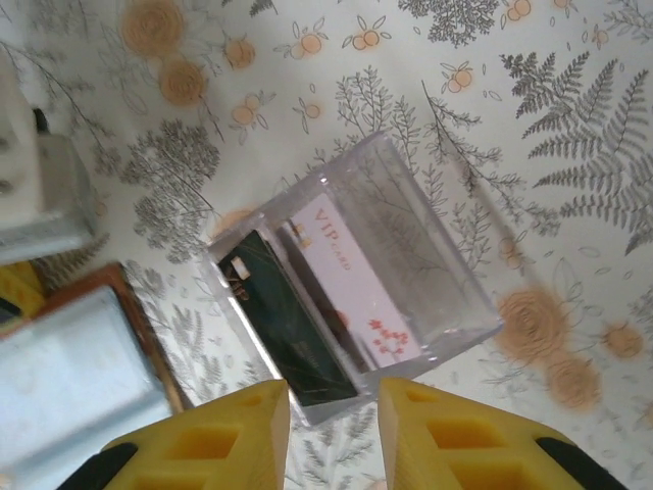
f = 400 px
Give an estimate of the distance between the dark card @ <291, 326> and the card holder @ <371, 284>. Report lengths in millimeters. About 47 millimeters.
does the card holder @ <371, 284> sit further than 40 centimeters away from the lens No.
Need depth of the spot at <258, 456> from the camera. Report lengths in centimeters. Roughly 6.0 centimeters from the viewpoint.
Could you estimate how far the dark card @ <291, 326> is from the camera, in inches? 7.8 inches or so.
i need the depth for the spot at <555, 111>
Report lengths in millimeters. Around 241 millimeters.
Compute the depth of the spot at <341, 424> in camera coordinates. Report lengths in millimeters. Around 230 millimeters.
